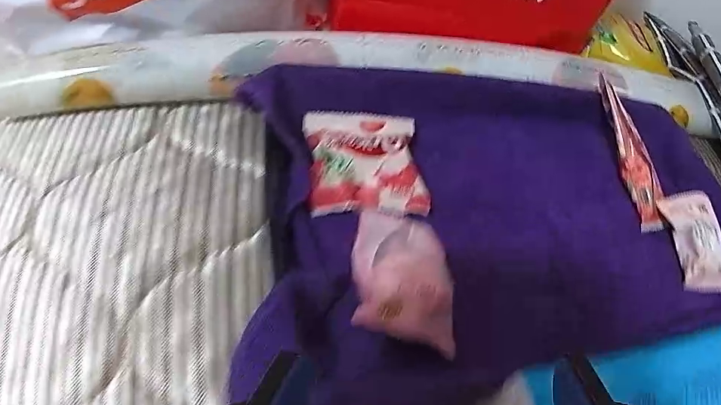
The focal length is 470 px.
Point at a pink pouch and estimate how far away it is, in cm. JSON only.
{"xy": [406, 283], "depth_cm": 20.1}
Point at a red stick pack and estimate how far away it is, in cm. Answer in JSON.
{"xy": [635, 163], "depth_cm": 31.8}
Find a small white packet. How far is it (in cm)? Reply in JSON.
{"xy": [700, 237], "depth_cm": 28.5}
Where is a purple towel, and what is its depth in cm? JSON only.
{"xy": [537, 200], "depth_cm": 29.3}
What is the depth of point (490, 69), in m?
0.312
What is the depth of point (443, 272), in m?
0.210
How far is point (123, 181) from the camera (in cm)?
22.6
